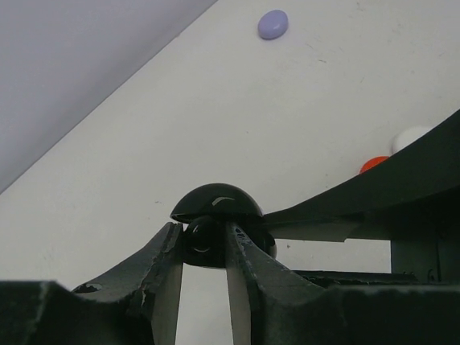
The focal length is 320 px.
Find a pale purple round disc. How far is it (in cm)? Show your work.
Pixel: (273, 25)
Opposite edges: (258, 24), (288, 24)
Size in pixels = 288 − 258 = 30 px
Physical size ≈ 4.7 cm
Depth = focal length × physical size ÷ size in pixels = 320 × 4.7 ÷ 30 = 50.1 cm
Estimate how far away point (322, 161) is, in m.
0.396
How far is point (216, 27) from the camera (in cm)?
58.2
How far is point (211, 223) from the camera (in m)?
0.145
